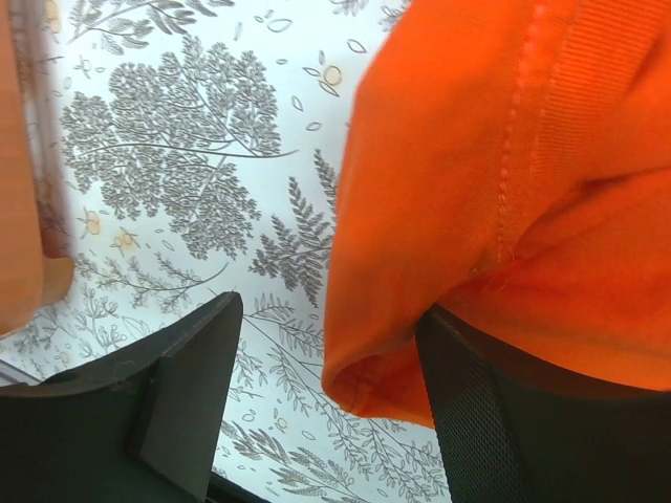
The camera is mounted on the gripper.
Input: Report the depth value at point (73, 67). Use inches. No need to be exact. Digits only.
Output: 9
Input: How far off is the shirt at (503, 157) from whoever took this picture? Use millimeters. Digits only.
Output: 117
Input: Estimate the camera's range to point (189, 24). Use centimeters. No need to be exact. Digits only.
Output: 19
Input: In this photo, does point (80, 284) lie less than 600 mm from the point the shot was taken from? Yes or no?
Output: Yes.
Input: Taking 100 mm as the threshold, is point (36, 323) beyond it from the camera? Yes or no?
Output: Yes.
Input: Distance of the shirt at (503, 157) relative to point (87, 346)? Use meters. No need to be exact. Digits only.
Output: 0.30
